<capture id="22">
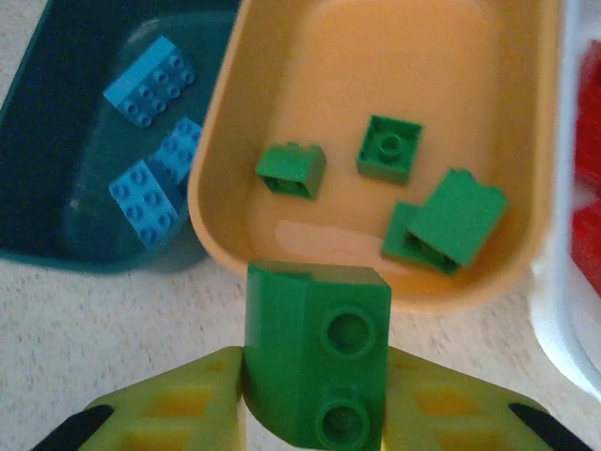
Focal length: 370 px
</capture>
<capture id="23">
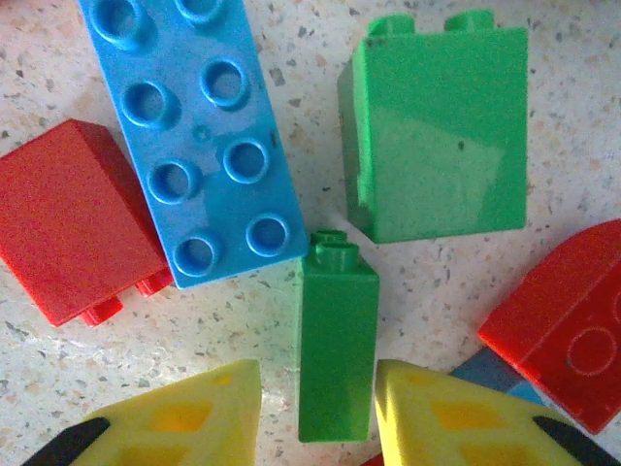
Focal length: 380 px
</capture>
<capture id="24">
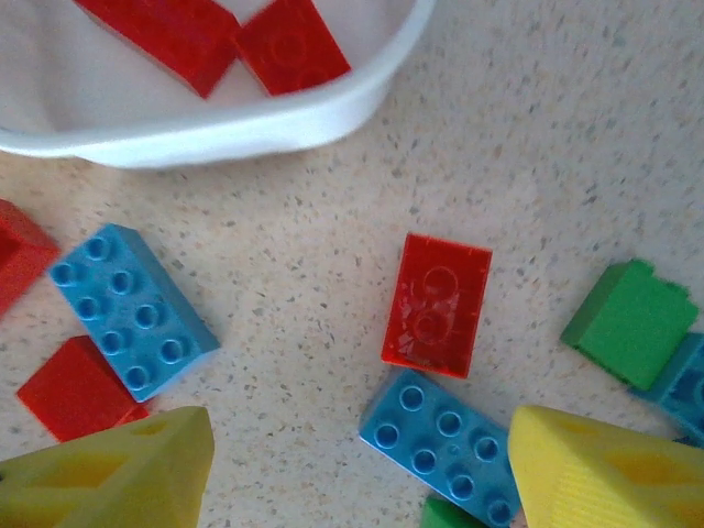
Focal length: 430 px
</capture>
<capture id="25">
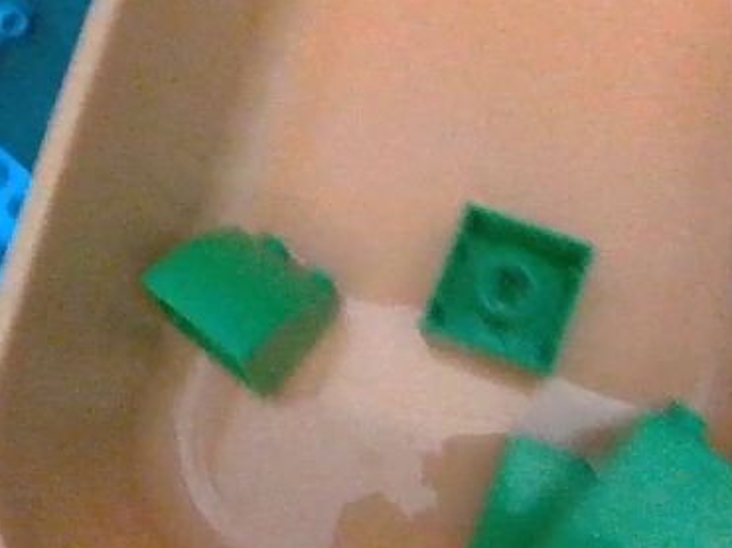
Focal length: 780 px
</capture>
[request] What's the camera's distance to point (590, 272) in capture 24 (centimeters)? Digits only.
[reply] 17.8
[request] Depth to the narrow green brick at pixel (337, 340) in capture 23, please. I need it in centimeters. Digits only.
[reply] 7.6
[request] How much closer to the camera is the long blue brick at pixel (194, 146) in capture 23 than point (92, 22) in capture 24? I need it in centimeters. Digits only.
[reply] 10.8
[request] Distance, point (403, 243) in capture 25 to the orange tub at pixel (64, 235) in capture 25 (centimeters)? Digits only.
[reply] 8.6
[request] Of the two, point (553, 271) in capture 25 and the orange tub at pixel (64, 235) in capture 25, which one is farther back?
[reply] point (553, 271) in capture 25
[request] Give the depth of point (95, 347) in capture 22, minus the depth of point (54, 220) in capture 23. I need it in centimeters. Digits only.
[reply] 16.8
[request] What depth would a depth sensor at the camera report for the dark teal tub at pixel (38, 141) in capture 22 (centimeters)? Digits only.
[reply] 26.3
